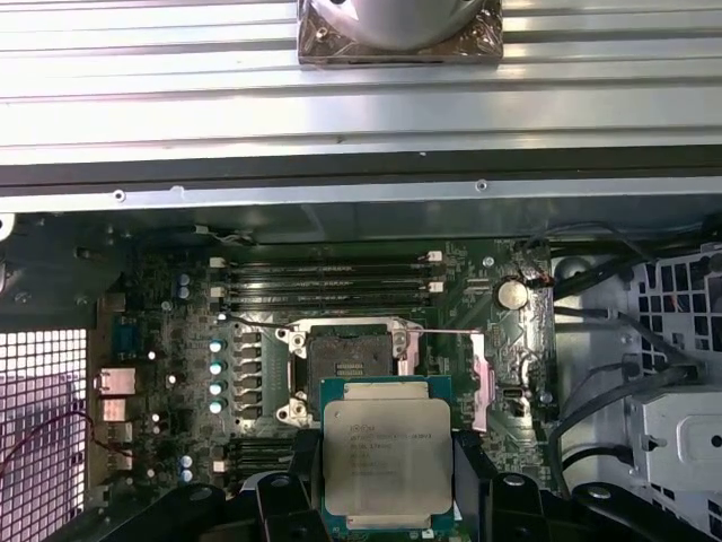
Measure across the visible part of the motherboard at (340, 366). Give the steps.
True span ≈ 30.4 cm
Endpoints: (98, 371), (556, 363)
Span in the image = √((556 − 98)² + (371 − 363)²) = 458 px
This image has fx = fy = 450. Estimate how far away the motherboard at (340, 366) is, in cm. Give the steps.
Distance from the camera = focal length × true span ÷ span in the image = 450 × 30.4 ÷ 458 = 29.9 cm
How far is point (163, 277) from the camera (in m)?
0.32
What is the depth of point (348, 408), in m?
0.15
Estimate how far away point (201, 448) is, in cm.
30.7
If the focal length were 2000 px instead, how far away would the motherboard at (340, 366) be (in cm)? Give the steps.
Distance from the camera = focal length × true span ÷ span in the image = 2000 × 30.4 ÷ 458 = 132.8 cm
